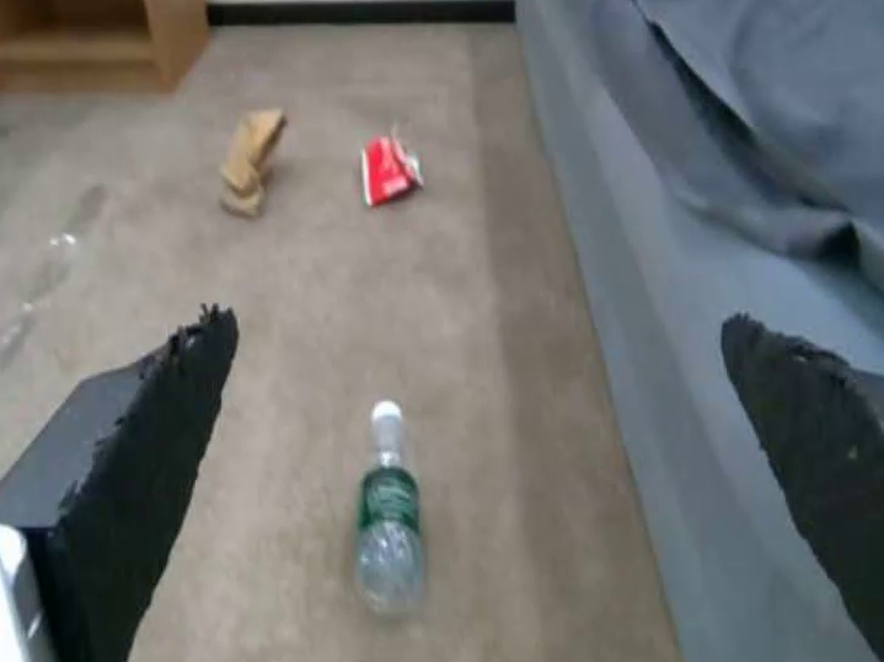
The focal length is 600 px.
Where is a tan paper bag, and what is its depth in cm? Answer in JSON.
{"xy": [251, 157], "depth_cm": 98.1}
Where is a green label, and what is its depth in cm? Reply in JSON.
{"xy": [390, 511], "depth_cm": 52.4}
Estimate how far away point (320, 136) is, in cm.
119.3
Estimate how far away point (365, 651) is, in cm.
51.2
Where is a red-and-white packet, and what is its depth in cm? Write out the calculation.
Location: (387, 168)
Opposite edges: (361, 174), (419, 162)
Span in the image = sqrt((419 - 361)**2 + (174 - 162)**2) = 59 px
Real span ~ 10.4 cm
Depth = focal length * real span / span in the image = 600 * 10.4 / 59 = 105.8 cm
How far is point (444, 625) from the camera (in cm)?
52.7
